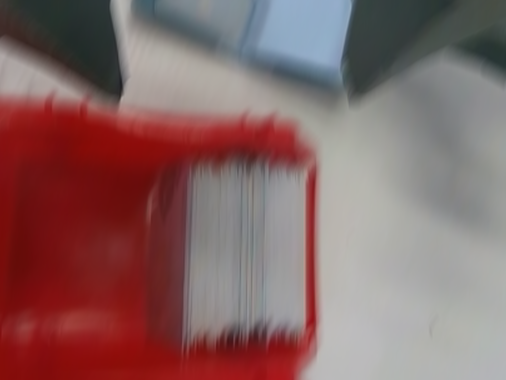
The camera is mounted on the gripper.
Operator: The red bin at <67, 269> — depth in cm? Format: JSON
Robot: {"estimate_cm": 26.4}
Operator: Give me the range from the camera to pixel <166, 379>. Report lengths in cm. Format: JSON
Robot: {"estimate_cm": 21.1}
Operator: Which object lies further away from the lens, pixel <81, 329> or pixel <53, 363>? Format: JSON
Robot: {"estimate": "pixel <81, 329>"}
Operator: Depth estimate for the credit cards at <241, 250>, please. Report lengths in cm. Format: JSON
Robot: {"estimate_cm": 23.9}
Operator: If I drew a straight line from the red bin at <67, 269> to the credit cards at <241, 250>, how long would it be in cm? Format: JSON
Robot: {"estimate_cm": 10.0}
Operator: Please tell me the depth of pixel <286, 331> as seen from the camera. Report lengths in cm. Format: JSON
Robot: {"estimate_cm": 24.7}
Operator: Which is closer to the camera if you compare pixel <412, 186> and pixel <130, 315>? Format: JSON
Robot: {"estimate": "pixel <130, 315>"}
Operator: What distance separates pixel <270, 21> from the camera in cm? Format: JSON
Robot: {"estimate_cm": 30.3}
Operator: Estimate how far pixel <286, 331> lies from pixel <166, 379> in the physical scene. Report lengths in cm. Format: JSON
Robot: {"estimate_cm": 6.5}
